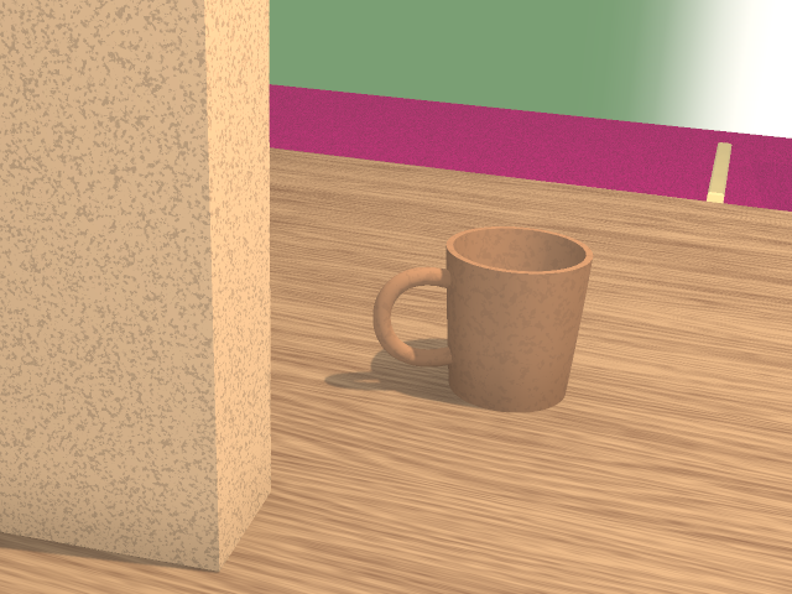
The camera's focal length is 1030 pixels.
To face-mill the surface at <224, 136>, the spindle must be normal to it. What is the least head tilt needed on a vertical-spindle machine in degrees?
90°.
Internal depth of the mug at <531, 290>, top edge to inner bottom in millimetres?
79 mm.
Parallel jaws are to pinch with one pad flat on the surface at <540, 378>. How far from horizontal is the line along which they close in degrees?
5°.
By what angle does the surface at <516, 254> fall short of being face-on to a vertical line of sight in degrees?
86°.
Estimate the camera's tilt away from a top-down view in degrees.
69°.
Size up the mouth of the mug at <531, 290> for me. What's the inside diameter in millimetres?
72 mm.
